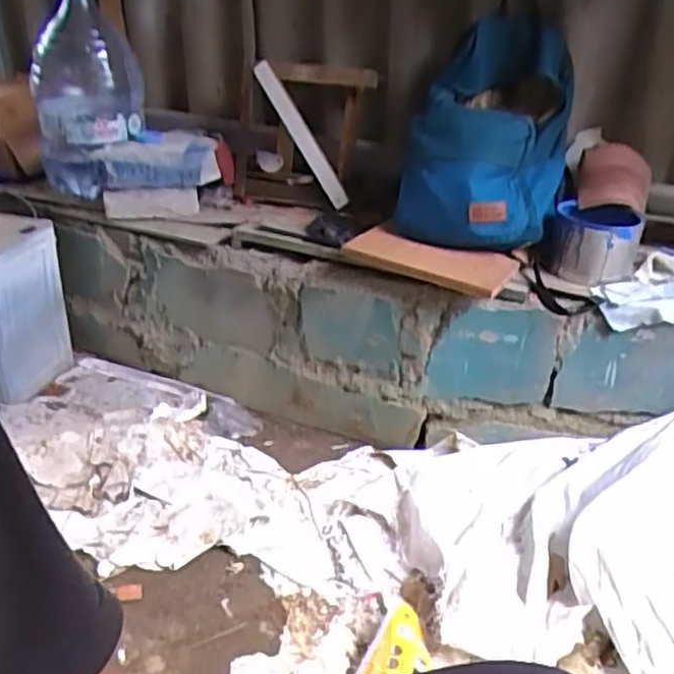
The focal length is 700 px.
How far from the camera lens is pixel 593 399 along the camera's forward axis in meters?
1.34

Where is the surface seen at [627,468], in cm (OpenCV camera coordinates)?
(49.0, 22.3, 119.5)

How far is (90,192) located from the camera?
5.377 ft

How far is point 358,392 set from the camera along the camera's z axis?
1.42m

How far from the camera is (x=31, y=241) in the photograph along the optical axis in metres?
1.49

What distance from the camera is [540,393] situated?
1.35m

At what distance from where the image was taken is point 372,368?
1.39 metres

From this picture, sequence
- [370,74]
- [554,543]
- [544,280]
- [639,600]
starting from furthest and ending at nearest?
[370,74] → [544,280] → [554,543] → [639,600]

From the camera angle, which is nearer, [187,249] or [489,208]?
[489,208]

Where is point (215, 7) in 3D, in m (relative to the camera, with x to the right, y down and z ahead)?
(-0.273, -0.737, 1.586)

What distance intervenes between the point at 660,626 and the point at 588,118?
3.841ft

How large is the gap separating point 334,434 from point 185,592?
0.47 meters

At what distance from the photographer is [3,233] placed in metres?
1.49

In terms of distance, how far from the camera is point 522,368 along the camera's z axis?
1.32 meters

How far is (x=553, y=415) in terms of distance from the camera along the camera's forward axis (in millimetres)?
1363

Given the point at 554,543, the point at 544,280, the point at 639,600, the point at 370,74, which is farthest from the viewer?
the point at 370,74

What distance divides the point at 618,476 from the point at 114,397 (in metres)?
1.04

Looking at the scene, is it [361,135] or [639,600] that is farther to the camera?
[361,135]

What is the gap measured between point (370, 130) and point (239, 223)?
36.8 centimetres

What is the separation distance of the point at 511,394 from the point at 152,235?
0.81 meters

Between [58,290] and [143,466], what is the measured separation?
21.61 inches

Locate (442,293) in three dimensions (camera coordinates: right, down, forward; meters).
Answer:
(0.190, -0.078, 1.279)

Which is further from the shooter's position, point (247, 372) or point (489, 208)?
point (247, 372)
